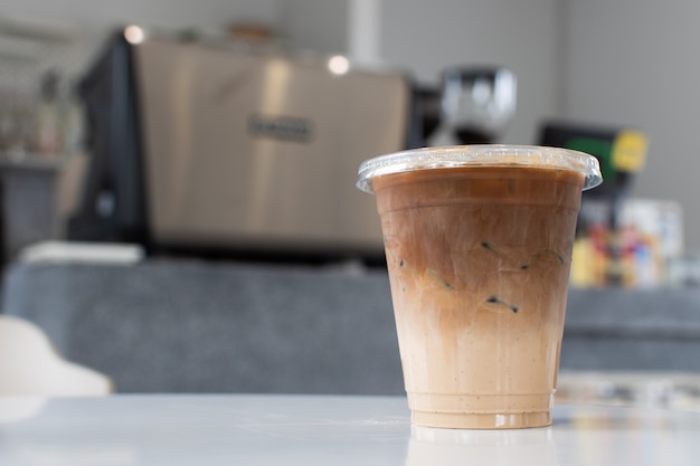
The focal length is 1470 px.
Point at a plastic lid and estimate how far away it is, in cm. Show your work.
Position in the image: (480, 160)
Endpoints: (361, 164), (596, 160)
Span in pixels = √((596 − 361)² + (164 − 160)²) = 235 px
Physical span ≈ 9.6 cm
Depth = focal length × physical span ÷ span in pixels = 1470 × 9.6 ÷ 235 = 60.1 cm
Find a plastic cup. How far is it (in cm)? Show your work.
Position in the image: (480, 275)
Endpoints: (480, 145), (480, 427)
Span in pixels = 427 − 145 = 282 px
Physical span ≈ 11.5 cm
Depth = focal length × physical span ÷ span in pixels = 1470 × 11.5 ÷ 282 = 59.9 cm
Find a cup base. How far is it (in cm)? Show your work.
Position in the image: (481, 420)
Endpoints: (412, 419), (550, 420)
Span in pixels = √((550 − 412)² + (420 − 419)²) = 138 px
Physical span ≈ 5.6 cm
Depth = focal length × physical span ÷ span in pixels = 1470 × 5.6 ÷ 138 = 59.7 cm
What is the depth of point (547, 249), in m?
0.606
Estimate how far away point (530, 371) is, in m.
0.600
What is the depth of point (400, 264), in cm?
61.8
